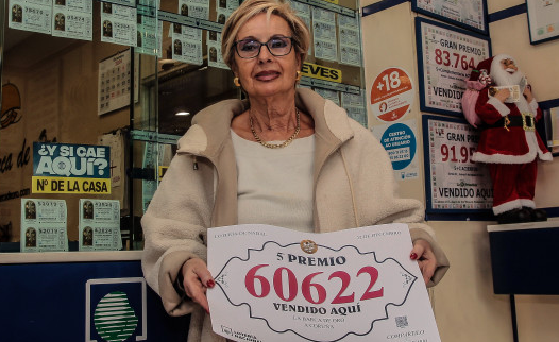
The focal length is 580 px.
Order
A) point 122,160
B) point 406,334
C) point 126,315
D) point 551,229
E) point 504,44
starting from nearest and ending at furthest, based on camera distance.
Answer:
point 406,334 → point 126,315 → point 122,160 → point 551,229 → point 504,44

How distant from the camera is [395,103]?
115 inches

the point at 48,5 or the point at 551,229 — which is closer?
the point at 48,5

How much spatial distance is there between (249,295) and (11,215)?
95 centimetres

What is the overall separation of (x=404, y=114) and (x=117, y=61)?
139 centimetres

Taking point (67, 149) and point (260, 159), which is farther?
point (67, 149)

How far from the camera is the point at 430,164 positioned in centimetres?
277

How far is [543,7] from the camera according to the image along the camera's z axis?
3.09 meters

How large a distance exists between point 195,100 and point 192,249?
112 centimetres

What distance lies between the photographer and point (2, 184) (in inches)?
74.4

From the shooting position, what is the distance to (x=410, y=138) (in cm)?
281

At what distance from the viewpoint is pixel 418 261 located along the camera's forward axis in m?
1.51

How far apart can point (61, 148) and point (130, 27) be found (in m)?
0.56

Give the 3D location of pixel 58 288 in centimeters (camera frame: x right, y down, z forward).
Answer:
(-64, 34, 171)

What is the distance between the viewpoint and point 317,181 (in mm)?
1576

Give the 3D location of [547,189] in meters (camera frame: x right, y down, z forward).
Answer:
(1.41, 0.10, 3.05)

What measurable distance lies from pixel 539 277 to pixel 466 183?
22.4 inches

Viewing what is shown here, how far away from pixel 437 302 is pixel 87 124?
5.67 ft

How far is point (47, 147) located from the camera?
6.54 feet

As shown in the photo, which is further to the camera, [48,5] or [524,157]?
[524,157]

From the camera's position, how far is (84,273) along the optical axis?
177 centimetres

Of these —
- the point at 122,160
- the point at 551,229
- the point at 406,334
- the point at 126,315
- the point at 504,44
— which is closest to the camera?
the point at 406,334

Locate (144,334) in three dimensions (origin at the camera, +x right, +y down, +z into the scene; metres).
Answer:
(-0.43, 0.52, 1.85)
